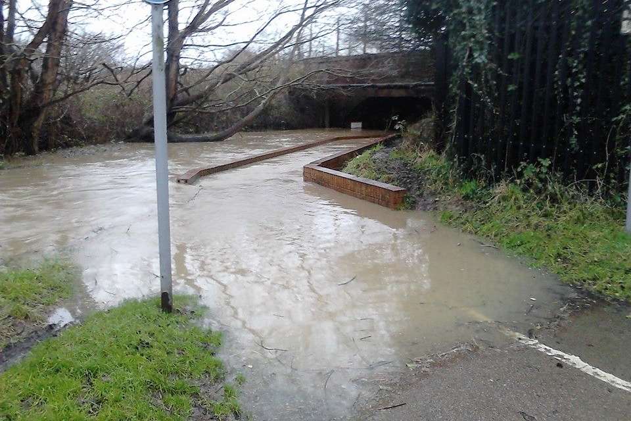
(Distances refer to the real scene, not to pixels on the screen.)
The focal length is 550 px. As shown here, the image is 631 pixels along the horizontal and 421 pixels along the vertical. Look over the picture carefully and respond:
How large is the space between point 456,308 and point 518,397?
1488 millimetres

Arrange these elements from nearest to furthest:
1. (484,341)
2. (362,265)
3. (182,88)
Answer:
(484,341)
(362,265)
(182,88)

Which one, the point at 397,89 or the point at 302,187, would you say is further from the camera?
the point at 397,89

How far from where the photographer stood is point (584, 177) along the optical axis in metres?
6.95

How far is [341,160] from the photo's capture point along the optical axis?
12.9 metres

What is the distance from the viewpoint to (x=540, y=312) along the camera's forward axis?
4.67m

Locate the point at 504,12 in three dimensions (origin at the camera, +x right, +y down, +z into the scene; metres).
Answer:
(2.62, -2.75, 7.64)

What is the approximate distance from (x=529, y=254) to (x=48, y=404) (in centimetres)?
496

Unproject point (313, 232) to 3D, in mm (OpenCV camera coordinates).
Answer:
(-30, 291, 7285)

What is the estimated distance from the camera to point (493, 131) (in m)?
7.93

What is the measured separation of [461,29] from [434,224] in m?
3.06

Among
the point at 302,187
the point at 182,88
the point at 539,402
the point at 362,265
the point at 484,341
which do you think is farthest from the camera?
the point at 182,88

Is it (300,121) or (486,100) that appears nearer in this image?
(486,100)

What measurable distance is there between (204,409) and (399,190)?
5872 mm

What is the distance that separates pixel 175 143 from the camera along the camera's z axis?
21.0 metres

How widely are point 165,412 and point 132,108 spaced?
794 inches

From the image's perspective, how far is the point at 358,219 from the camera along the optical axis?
8.02 m

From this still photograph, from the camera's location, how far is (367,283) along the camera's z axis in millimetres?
5398

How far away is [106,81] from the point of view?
17344 mm

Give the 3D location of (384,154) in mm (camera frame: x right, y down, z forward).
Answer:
(1473, -1194, 11703)

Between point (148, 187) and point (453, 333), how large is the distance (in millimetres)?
7829

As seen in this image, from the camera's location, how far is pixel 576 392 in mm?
3393

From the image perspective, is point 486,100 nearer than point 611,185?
No
